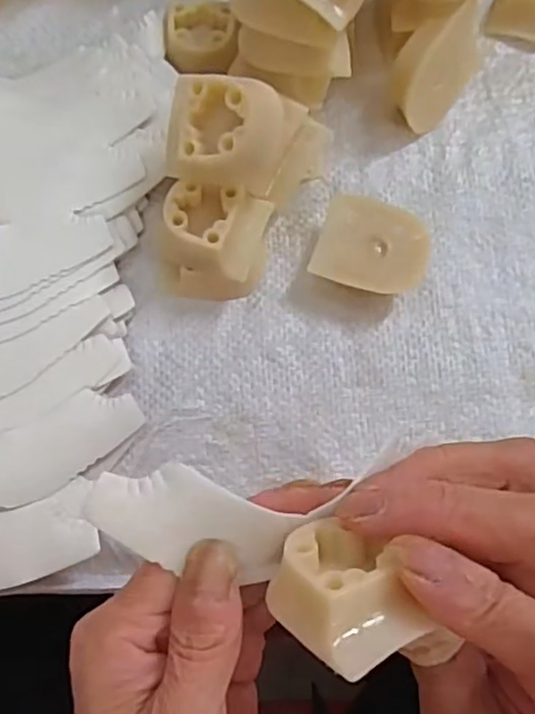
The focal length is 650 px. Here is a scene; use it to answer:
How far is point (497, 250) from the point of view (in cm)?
31.0

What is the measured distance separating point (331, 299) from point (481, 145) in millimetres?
102

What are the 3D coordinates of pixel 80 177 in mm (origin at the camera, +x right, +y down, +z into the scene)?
(-83, -77, 287)

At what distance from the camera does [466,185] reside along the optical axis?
1.039 feet

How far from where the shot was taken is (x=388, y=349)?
29.2cm

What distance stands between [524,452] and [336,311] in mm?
130

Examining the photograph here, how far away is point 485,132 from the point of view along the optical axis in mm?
325

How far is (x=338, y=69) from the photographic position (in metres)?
0.293

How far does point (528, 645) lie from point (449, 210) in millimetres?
217

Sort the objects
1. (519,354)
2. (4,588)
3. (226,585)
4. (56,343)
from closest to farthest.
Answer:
(226,585) → (4,588) → (56,343) → (519,354)

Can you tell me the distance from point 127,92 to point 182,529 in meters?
0.212

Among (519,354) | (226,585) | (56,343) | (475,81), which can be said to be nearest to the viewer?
(226,585)

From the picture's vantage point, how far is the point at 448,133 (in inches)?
12.72

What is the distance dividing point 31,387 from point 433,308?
178 millimetres

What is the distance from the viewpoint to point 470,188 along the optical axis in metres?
0.317

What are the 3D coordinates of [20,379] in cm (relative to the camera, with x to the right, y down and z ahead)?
(-10.4, 1.0, 26.3)

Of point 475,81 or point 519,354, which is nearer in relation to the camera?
point 519,354

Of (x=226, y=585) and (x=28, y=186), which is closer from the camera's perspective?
(x=226, y=585)

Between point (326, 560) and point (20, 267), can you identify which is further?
point (20, 267)

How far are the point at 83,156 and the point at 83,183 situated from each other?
13mm

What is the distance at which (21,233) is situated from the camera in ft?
0.905

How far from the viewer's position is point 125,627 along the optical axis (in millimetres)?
171

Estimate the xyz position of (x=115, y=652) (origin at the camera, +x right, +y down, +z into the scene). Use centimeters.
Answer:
(-4.2, 8.1, 16.8)
